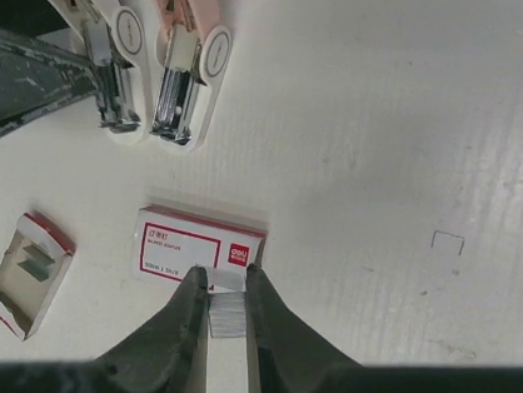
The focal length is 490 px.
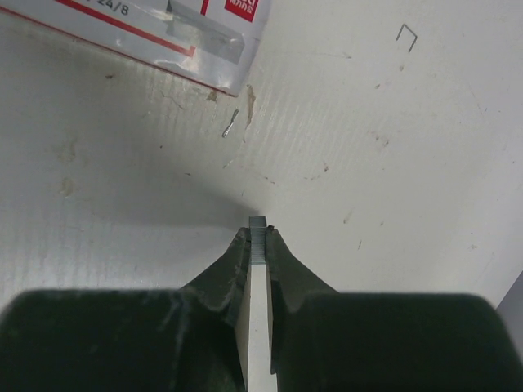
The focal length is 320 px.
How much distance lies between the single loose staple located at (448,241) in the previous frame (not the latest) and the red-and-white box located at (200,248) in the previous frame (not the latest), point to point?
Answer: 4.5 inches
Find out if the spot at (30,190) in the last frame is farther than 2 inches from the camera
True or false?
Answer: true
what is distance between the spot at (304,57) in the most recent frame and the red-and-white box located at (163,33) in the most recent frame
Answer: 2.4 inches
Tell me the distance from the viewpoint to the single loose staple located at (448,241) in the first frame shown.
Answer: 8.5 inches
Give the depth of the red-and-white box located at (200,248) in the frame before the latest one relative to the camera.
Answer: 9.5 inches
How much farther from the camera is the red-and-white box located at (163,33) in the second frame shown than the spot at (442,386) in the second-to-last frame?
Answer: 2.2 inches
